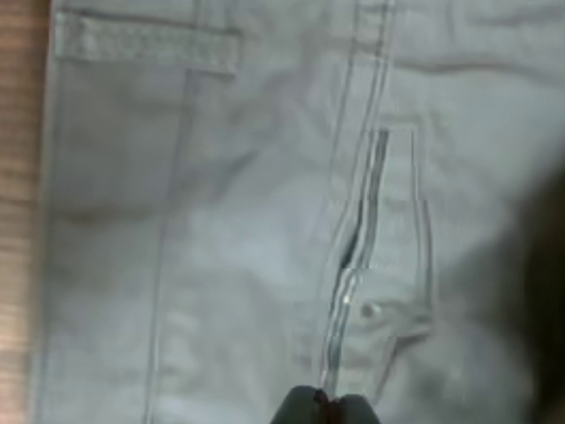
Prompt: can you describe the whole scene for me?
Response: a pale grey garment with stitched seams and a zipped pocket fills most of the view. there's a strip of brown, wood-look surface along the left edge, and a dark blurry shape on the right. the dark tips of the gripper show at the bottom.

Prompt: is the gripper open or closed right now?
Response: looks closed, or nearly so

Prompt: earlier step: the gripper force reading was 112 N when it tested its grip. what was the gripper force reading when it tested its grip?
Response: 112 N

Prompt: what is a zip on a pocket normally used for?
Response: opening and closing the pocket

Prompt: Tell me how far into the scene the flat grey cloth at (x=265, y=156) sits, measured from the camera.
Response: 0.228m

